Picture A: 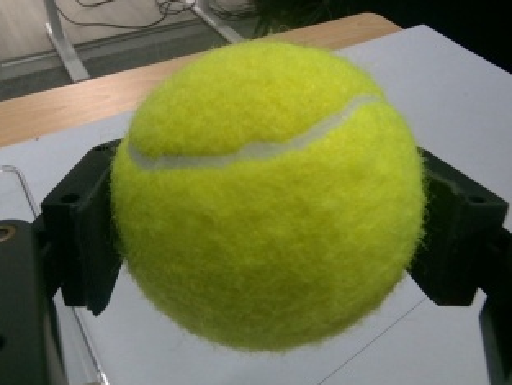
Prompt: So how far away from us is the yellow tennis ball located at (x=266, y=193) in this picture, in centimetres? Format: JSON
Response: {"value_cm": 6.2}

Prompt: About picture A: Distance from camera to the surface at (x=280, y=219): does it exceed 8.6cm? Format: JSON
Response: {"value": false}

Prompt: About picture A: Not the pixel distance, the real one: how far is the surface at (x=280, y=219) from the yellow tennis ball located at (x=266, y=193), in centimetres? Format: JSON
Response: {"value_cm": 0.5}

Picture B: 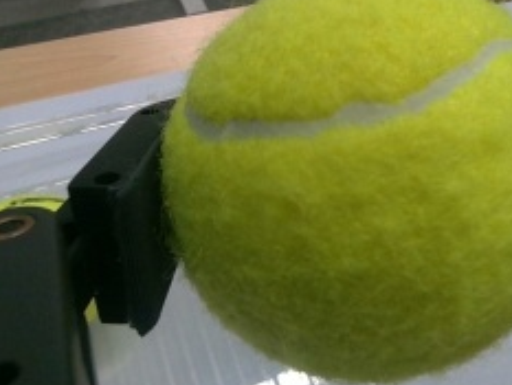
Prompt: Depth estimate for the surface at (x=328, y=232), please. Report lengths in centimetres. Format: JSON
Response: {"value_cm": 6.3}

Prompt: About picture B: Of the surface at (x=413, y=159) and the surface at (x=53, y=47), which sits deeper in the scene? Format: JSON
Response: {"value": "surface at (x=53, y=47)"}

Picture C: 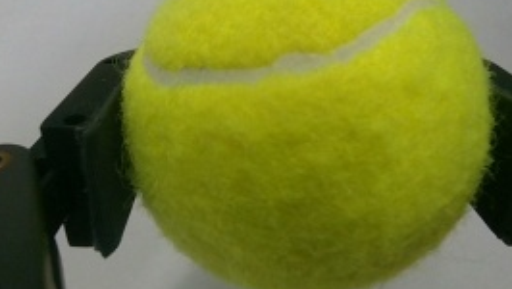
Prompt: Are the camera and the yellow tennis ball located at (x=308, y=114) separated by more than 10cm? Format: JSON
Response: {"value": false}

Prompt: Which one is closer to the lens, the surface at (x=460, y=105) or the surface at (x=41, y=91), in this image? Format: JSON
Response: {"value": "surface at (x=460, y=105)"}

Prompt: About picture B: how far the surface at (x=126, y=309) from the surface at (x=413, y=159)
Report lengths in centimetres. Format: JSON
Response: {"value_cm": 5.6}

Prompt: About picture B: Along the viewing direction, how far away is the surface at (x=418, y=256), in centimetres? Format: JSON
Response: {"value_cm": 6.1}

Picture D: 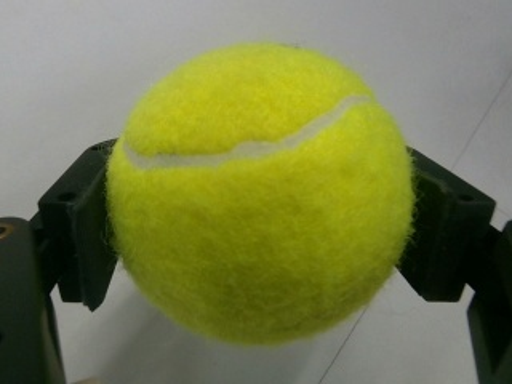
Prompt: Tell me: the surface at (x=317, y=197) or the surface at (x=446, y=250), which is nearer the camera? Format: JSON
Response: {"value": "surface at (x=317, y=197)"}

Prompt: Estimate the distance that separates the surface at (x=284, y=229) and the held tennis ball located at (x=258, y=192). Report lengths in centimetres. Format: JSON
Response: {"value_cm": 0.8}

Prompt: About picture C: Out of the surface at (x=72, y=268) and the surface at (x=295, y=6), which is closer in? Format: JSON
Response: {"value": "surface at (x=295, y=6)"}

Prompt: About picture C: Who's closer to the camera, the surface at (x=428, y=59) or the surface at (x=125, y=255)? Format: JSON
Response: {"value": "surface at (x=428, y=59)"}

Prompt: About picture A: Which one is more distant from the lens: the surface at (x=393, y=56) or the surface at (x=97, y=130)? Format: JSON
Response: {"value": "surface at (x=393, y=56)"}

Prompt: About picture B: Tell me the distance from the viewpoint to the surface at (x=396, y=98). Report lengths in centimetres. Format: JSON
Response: {"value_cm": 6.0}

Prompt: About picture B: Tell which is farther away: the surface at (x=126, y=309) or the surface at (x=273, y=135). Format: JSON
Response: {"value": "surface at (x=126, y=309)"}

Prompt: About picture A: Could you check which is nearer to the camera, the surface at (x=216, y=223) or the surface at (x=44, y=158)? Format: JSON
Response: {"value": "surface at (x=216, y=223)"}

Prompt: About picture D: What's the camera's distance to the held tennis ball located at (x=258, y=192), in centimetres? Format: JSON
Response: {"value_cm": 6.3}

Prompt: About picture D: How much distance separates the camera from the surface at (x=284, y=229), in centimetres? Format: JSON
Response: {"value_cm": 6.4}

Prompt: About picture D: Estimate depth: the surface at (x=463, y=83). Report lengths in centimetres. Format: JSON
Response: {"value_cm": 23.3}

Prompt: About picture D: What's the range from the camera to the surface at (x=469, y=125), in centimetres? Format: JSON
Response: {"value_cm": 21.8}

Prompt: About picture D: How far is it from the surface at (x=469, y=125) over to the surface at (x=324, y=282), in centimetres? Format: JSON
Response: {"value_cm": 19.6}

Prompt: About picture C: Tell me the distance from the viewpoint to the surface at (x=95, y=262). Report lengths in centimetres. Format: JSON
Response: {"value_cm": 16.7}

